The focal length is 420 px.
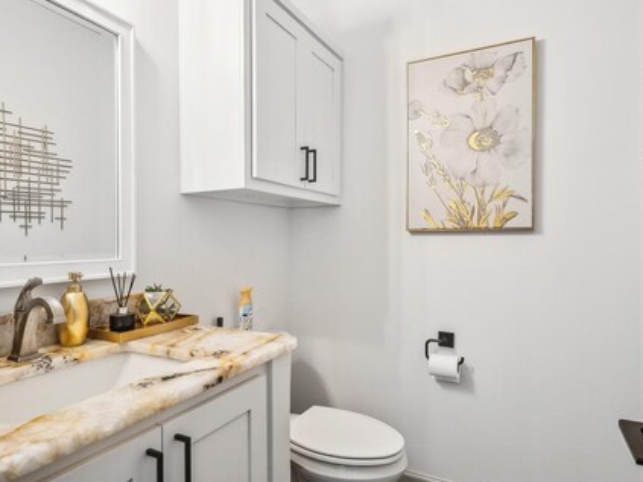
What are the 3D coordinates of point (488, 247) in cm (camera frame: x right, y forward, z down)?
(73, 187, 3)

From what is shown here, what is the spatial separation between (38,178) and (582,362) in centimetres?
204

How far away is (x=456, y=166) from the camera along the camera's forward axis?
6.20 ft

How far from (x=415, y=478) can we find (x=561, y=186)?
4.79 ft

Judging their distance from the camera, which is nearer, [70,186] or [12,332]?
[12,332]

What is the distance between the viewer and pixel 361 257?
84.2 inches

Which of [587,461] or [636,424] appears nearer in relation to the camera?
[636,424]

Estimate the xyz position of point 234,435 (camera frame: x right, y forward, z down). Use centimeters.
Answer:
(-22, 109, 50)

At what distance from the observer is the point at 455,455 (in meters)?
1.93

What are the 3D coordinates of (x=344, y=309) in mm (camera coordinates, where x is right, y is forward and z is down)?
(115, 2183, 352)

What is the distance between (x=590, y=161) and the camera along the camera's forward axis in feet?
5.56

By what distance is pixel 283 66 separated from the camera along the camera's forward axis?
5.47 feet

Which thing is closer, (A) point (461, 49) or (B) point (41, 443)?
(B) point (41, 443)

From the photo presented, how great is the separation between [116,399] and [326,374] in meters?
1.53

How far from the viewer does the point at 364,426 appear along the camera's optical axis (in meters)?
1.74

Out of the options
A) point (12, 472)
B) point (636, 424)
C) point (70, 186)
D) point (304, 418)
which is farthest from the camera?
point (304, 418)

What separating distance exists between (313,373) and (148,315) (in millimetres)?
1129

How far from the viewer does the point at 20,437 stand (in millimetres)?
650

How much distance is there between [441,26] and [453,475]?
80.4 inches

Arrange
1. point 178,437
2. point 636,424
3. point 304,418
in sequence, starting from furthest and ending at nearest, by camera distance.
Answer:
point 304,418
point 178,437
point 636,424

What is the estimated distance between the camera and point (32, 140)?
1.18 metres

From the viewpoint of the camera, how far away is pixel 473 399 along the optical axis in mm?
1898

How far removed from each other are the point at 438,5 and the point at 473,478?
2.14m
